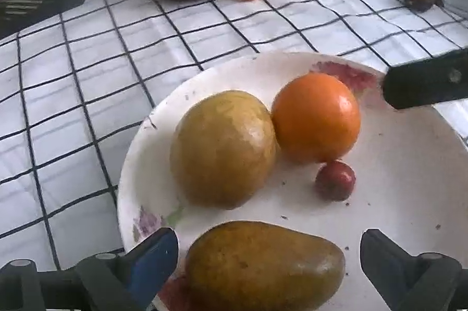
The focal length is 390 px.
Prompt: If a robot planned a grasp for the mango assuming it was the size of the small red fruit at pixel column 334, row 180, would it overestimate or underestimate the object's width? Answer in JSON.
Response: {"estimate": "underestimate"}

Prompt: To bring the small red fruit at pixel column 334, row 180 to the middle of the view, should the image content be dragged right or left? Answer in JSON.
Response: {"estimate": "left"}

Prompt: From one position equally far from both, which of the small red fruit at pixel column 334, row 180 or the mango would still fit entirely in the frame at a tighter zoom? Answer in JSON.
Response: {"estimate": "the small red fruit"}

Prompt: Trimming the image upward from its lower edge, which of the small red fruit at pixel column 334, row 180 or the mango is the first to be trimmed off? Answer in JSON.
Response: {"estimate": "the mango"}

